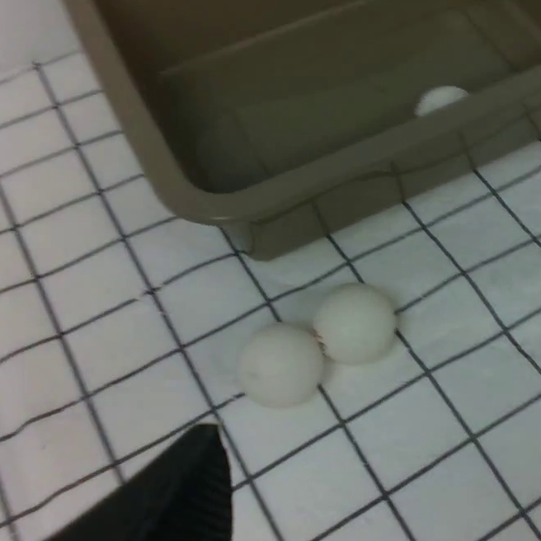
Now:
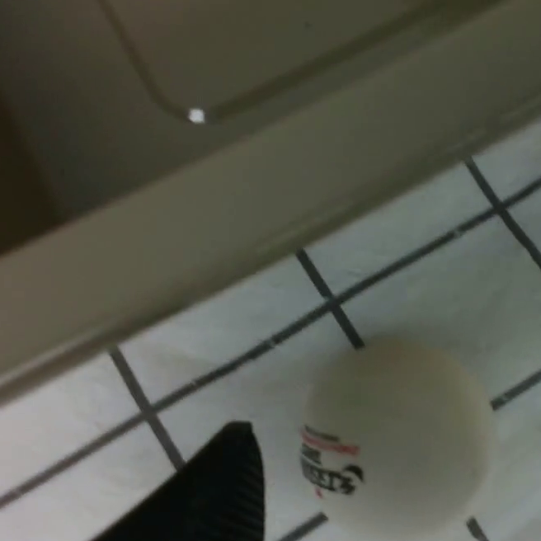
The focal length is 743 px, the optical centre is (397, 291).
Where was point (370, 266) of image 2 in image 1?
[363, 249]
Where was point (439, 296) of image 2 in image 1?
[393, 260]
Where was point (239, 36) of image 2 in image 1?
[305, 161]
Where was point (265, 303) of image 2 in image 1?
[317, 263]
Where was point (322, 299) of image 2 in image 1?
[342, 261]
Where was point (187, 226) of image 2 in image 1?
[308, 176]
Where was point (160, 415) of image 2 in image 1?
[272, 305]
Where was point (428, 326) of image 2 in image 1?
[388, 271]
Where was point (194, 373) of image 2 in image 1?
[286, 289]
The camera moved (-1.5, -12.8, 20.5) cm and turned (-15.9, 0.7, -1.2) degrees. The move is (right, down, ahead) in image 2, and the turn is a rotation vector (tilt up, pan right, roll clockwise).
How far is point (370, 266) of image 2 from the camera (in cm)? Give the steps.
Same point in image 1: (363, 249)
Lens distortion: small
With the camera's turn undone = (363, 249) rotated by (15.9, -0.7, 1.2) degrees = (355, 32)
Disparity in y = 32 - 266 = -234 px
Pixels from centre = 32 - 291 = -259 px
Depth = (focal length * move down - pixels from centre * move ahead) / disparity = (743 * (-12.8) - (-259) * 20.5) / (-234) = (-9510.4 - (-5309.5)) / (-234) = -4200.9 / (-234) = 18.0 cm
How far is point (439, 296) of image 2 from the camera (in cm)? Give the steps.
Same point in image 1: (393, 260)
Lens distortion: small
With the camera's turn undone = (393, 260) rotated by (15.9, -0.7, 1.2) degrees = (386, 45)
Disparity in y = 45 - 296 = -251 px
Pixels from centre = 45 - 291 = -246 px
Depth = (focal length * move down - pixels from centre * move ahead) / disparity = (743 * (-12.8) - (-246) * 20.5) / (-251) = (-9510.4 - (-5043)) / (-251) = -4467.4 / (-251) = 17.8 cm
